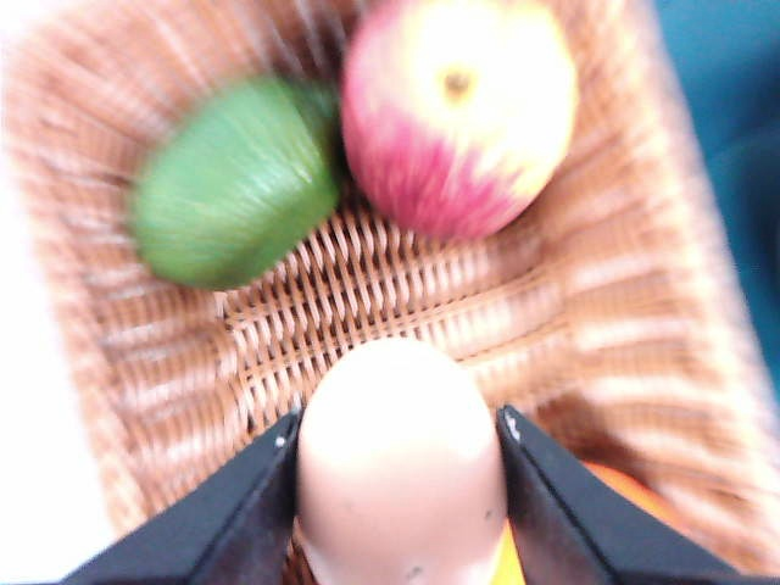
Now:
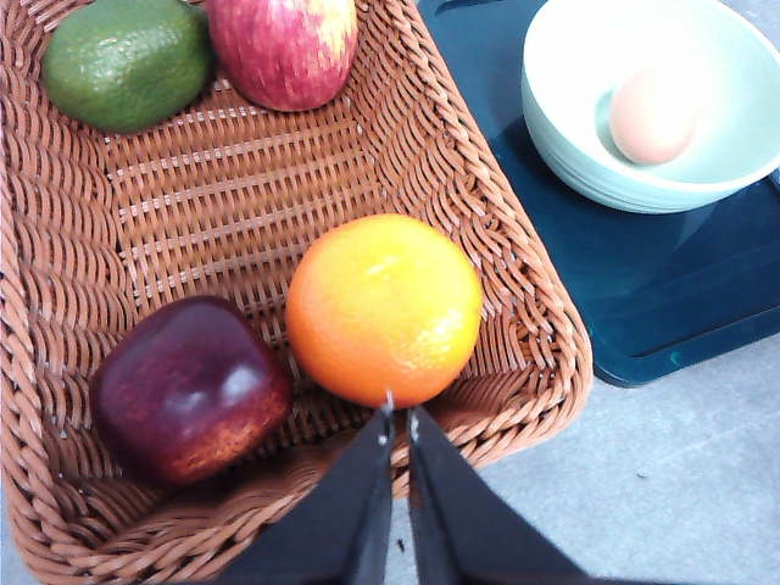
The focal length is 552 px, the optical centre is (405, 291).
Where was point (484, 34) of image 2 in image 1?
[731, 36]
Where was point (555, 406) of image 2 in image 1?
out of view
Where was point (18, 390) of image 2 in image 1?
out of view
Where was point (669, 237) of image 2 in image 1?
out of view
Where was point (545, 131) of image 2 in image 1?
out of view
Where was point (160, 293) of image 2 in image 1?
hidden
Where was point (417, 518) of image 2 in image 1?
on the gripper
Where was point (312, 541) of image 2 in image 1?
on the gripper
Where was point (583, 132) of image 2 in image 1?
out of view
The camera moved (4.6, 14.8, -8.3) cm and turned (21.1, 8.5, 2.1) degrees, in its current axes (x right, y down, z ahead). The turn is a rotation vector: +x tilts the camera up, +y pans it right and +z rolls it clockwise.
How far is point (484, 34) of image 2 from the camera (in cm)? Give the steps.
Match in image 1: (731, 36)
Lens distortion: small
With the camera's turn undone = (731, 36) rotated by (-21.1, -8.5, -2.1) degrees = (601, 256)
Parallax in y = 256 - 34 = 222 px
Pixels from centre = 256 - 291 = -35 px
Depth = (focal length * move down - pixels from centre * move ahead) / parallax = (552 * 14.8 - (-35) * (-8.3)) / 222 = (8169.6 - 290.5) / 222 = 7879.1 / 222 = 35.5 cm
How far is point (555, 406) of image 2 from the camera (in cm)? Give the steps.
Match in image 1: out of view, so can't triangulate
Depth by eye: about 19.5 cm
